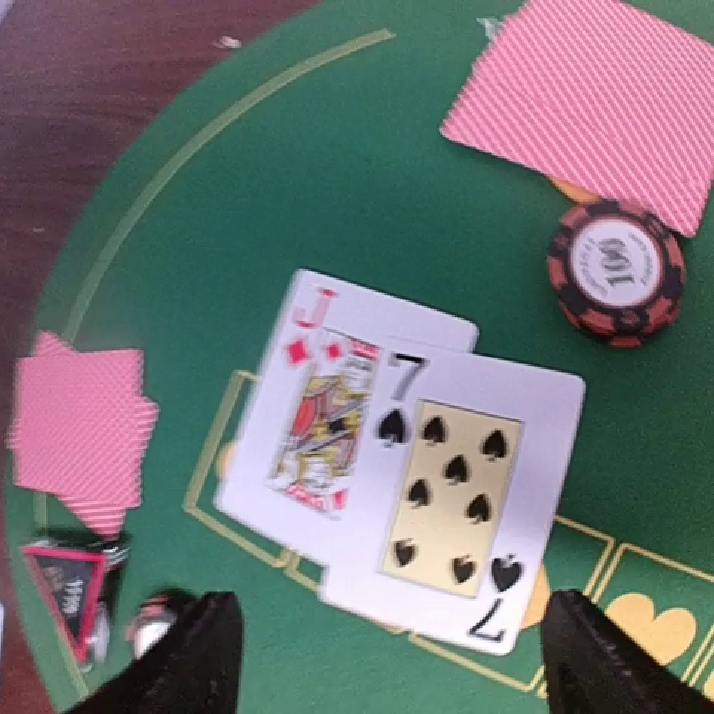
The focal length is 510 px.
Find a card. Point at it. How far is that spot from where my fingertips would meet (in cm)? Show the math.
Where the fingertips would meet: at (393, 623), depth ≈ 9.2 cm
Card: at (469, 439), depth ≈ 14.7 cm
Forward = object depth − fingertip depth = 14.7 − 9.2 = 5.5 cm
Right of the fingertips ≈ 2.3 cm
Down from the fingertips ≈ -2.9 cm
Distance = √(forward² + right² + down²) = √(5.5² + 2.3² + (-2.9)²) = 6.6 cm
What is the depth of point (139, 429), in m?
0.180
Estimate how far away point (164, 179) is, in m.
0.197
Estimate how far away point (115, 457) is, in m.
0.182
